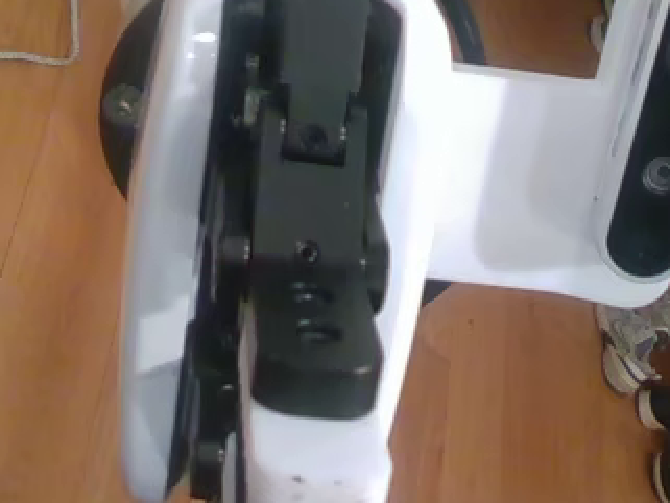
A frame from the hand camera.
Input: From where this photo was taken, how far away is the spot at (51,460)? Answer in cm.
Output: 173.2cm
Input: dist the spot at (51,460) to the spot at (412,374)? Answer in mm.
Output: 862mm
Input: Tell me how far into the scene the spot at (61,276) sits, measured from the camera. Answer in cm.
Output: 184.8cm
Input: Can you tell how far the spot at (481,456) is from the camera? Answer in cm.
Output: 250.9cm
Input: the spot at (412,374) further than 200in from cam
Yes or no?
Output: No
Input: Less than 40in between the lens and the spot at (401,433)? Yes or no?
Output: No
